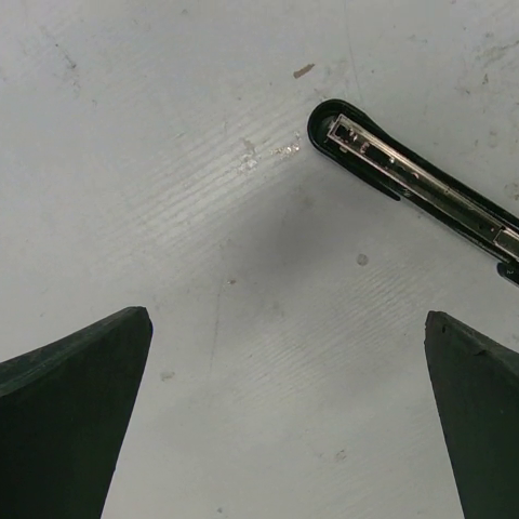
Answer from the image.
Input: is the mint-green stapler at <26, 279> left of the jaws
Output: This photo doesn't show any mint-green stapler.
